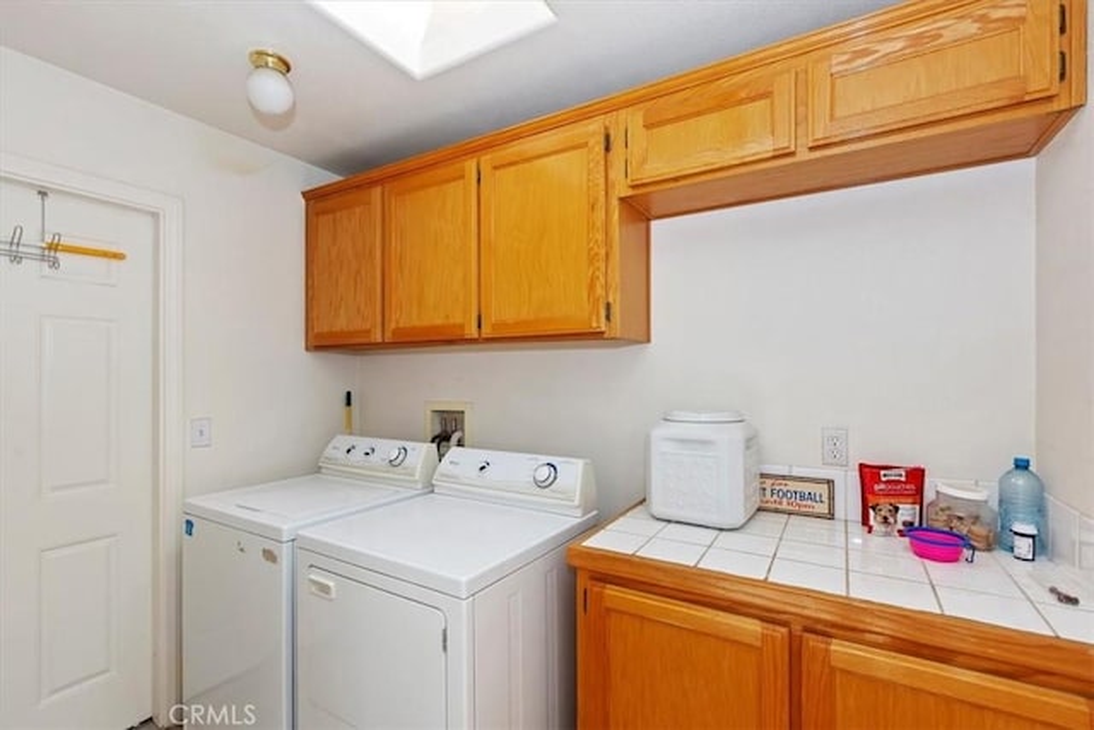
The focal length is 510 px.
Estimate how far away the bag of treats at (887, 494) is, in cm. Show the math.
Edge pixels: (891, 464), (891, 535)
True span ~ 20.4 cm
Span in the image = 535 - 464 = 71 px
Depth = focal length * true span / span in the image = 510 * 20.4 / 71 = 146.5 cm
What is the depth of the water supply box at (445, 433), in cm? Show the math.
Edge pixels: (442, 402), (442, 458)
True span ~ 26.9 cm
Span in the image = 458 - 402 = 56 px
Depth = focal length * true span / span in the image = 510 * 26.9 / 56 = 245.0 cm
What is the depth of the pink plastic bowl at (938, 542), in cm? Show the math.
Edge pixels: (905, 536), (973, 548)
True span ~ 16.7 cm
Span in the image = sqrt((973 - 905)**2 + (548 - 536)**2) = 69 px
Depth = focal length * true span / span in the image = 510 * 16.7 / 69 = 123.4 cm
